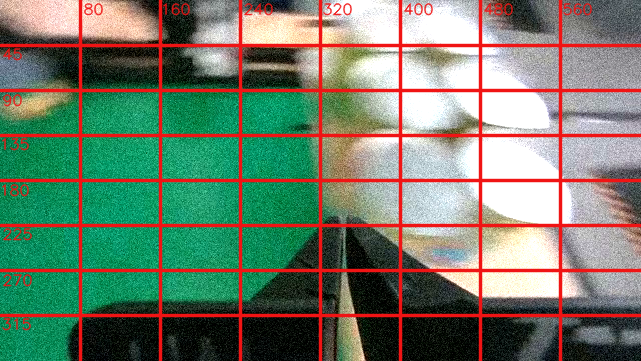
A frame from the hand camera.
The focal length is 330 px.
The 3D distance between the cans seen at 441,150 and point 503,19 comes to 2595 mm.
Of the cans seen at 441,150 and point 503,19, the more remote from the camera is point 503,19.
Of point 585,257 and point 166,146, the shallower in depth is point 166,146.
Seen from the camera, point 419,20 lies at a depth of 248 mm.
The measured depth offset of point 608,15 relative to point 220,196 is 1946 mm.
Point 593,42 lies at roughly 2263 mm from the camera.
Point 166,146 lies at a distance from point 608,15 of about 3229 mm.
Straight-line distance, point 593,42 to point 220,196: 2936 mm.
